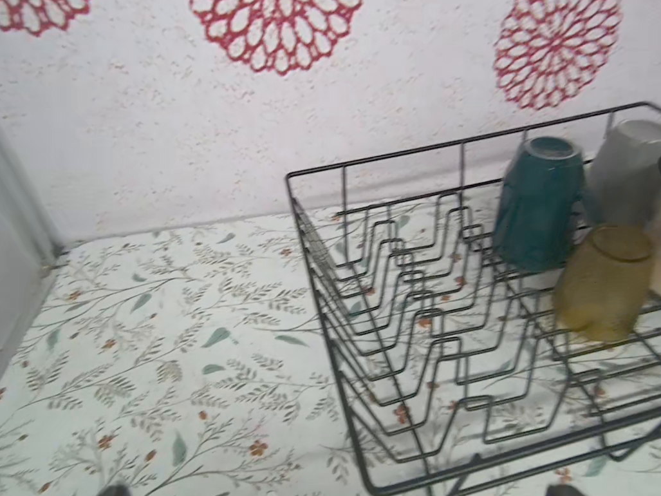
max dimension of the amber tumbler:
100 millimeters
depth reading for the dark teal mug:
403 millimeters
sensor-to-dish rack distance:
372 millimeters
